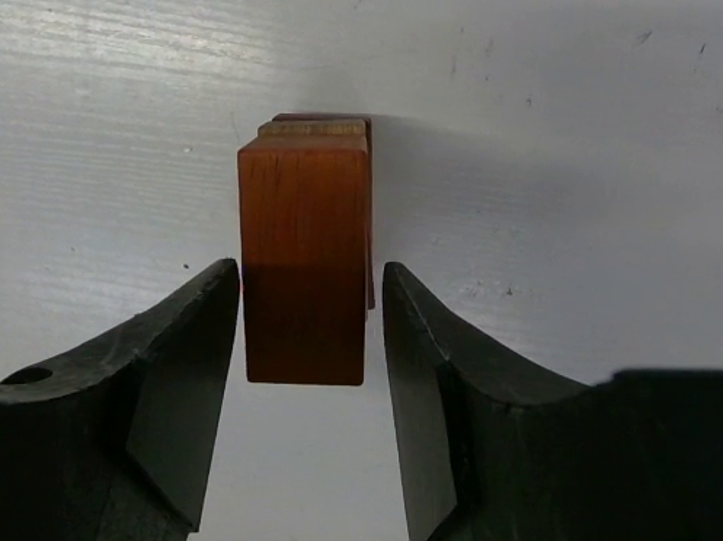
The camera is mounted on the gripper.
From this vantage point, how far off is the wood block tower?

Approx. 133 millimeters.

